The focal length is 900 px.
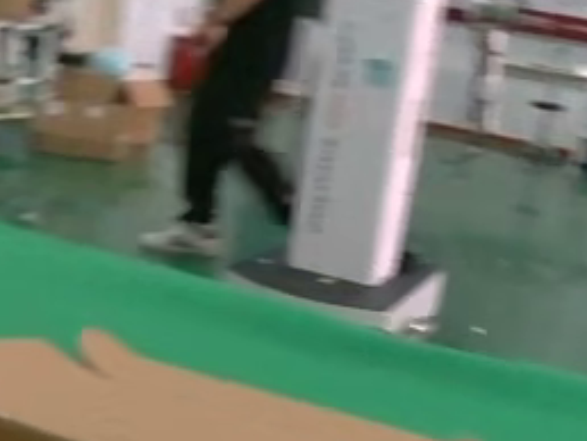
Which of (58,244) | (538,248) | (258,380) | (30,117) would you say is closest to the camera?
(258,380)

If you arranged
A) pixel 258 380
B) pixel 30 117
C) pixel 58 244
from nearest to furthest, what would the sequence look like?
pixel 258 380 < pixel 58 244 < pixel 30 117

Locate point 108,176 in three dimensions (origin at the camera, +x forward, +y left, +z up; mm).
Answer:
(4914, 983, 233)

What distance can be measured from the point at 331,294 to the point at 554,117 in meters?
4.29

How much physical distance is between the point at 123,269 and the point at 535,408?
0.43m

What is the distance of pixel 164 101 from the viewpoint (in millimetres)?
6015

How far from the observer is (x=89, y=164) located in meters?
5.09

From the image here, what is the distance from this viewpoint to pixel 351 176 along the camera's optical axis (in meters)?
2.59

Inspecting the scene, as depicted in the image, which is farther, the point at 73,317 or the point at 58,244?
the point at 58,244

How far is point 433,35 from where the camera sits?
8.497 ft

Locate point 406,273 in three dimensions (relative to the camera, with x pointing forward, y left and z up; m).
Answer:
(2.811, -0.360, -0.170)

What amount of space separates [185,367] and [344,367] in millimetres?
127

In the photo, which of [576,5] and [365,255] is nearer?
[365,255]

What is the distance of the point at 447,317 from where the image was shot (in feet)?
10.75

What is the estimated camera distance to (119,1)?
6919 mm

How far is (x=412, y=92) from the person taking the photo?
2.55 m

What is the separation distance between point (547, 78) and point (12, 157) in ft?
11.86

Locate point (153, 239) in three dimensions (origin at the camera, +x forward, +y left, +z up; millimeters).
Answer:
(3911, 593, -87)

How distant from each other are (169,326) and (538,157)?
594.0cm

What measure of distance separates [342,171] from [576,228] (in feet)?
8.60

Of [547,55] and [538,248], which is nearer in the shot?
[538,248]

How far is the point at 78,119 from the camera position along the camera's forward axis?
535.3cm

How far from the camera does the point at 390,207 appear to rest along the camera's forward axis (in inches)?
103.03
